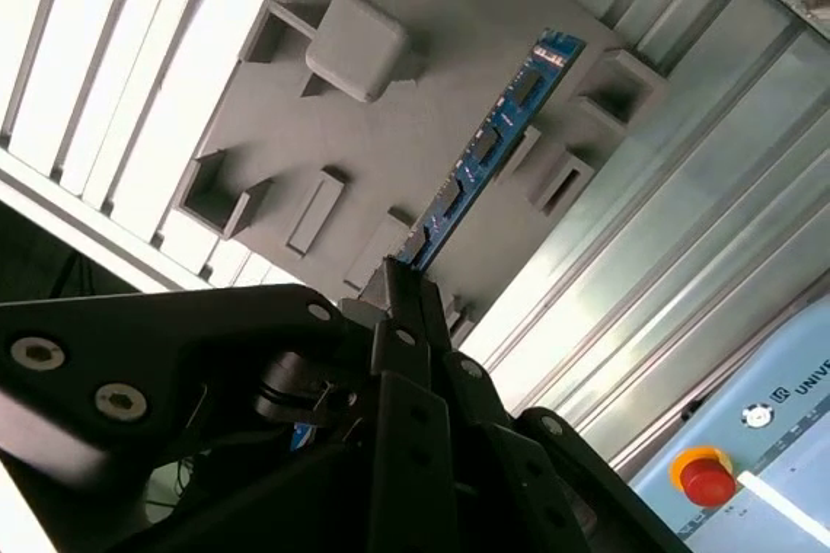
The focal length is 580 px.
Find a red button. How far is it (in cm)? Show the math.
Position in the image: (708, 483)
Edges: (696, 460), (719, 506)
Size in the image = √((719 − 696)² + (506 − 460)²) = 51 px
Physical size ≈ 3.0 cm
Depth = focal length × physical size ÷ size in the image = 580 × 3.0 ÷ 51 = 34.1 cm
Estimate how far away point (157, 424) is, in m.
0.07
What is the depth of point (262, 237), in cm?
37.6
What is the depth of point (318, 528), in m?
0.07
